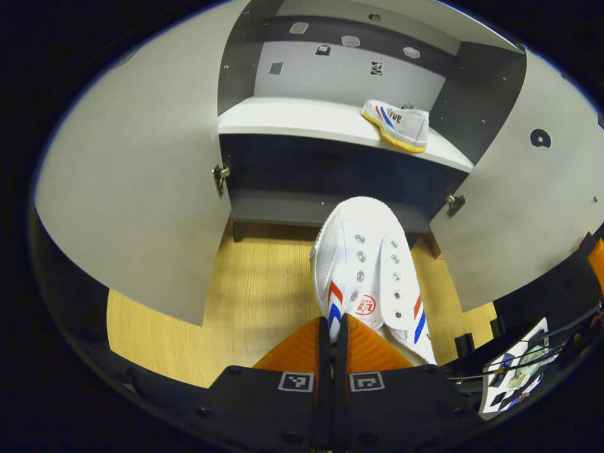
Prompt: Are the camera and the shoe cabinet seen at <333, 122> separated by more than 0.1 m? Return a boolean.
Response: True

Prompt: Where along the depth axis is the spot at <212, 169>, counting from the camera?
Response: Roughly 0.292 m

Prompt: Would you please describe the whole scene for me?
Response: A gripper with orange fingers is holding a white shoe with red and blue stripes in front of an open cabinet. A similar shoe with a yellow sole rests on the white shelf inside. The cabinet's two doors stand open, and a light brown surface lies beneath it.

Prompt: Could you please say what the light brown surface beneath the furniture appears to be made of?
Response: Wood or wood-look material

Prompt: Camera distance of the spot at <352, 361>?
Response: Roughly 0.071 m

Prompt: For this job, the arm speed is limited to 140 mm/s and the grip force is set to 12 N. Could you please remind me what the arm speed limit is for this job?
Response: The arm speed limit is 140 mm/s.

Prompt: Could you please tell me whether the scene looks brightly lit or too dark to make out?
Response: Brightly lit and easy to see

